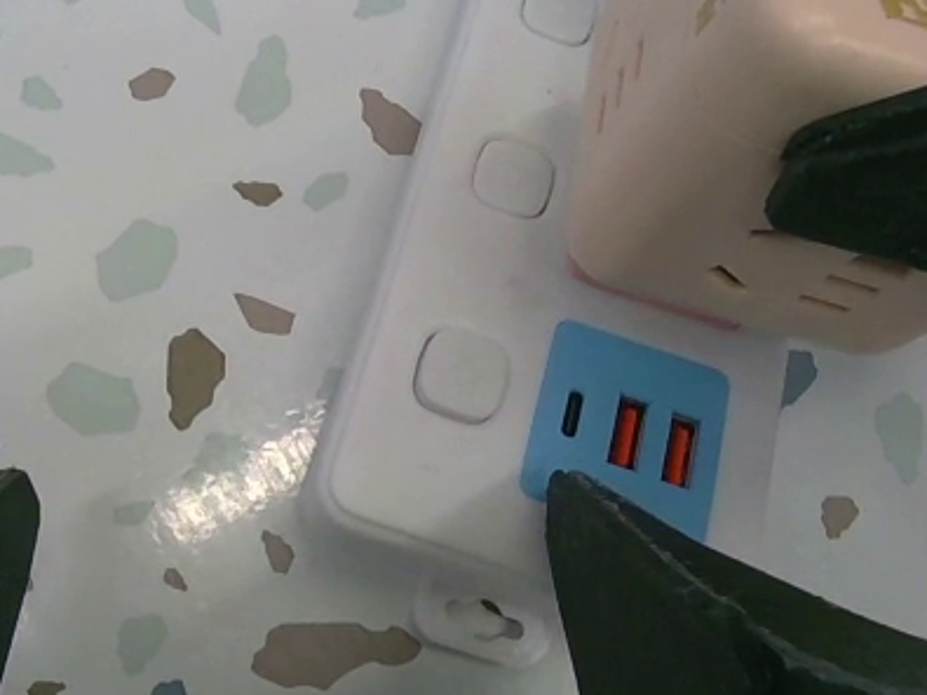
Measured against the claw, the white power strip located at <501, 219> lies right.
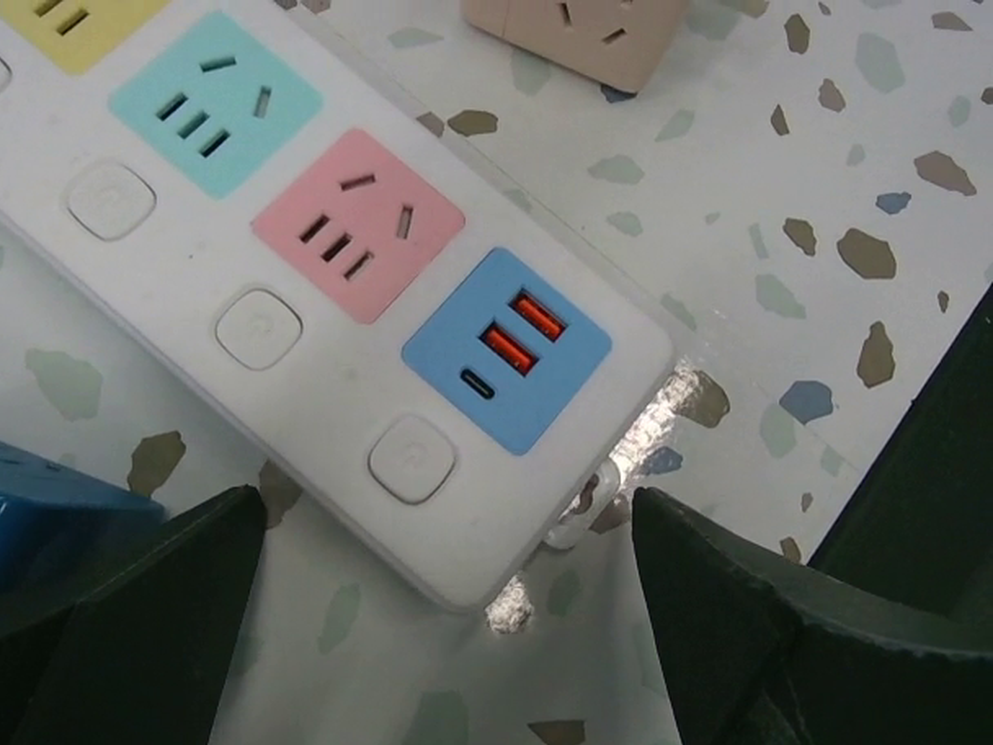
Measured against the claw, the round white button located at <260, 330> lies left.
